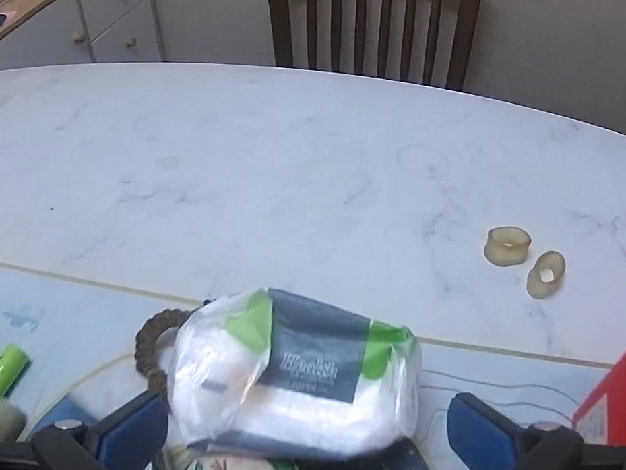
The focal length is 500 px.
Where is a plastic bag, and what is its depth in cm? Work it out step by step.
Position in the image: (282, 374)
Edge pixels: (172, 362), (417, 387)
Apparent size = sqrt((417 - 172)^2 + (387 - 362)^2) = 246 px
Physical size ≈ 11.1 cm
Depth = focal length * physical size / apparent size = 500 * 11.1 / 246 = 22.6 cm
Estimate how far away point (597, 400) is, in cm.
22.9
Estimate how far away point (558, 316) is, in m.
0.306
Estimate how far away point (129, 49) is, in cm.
103.5
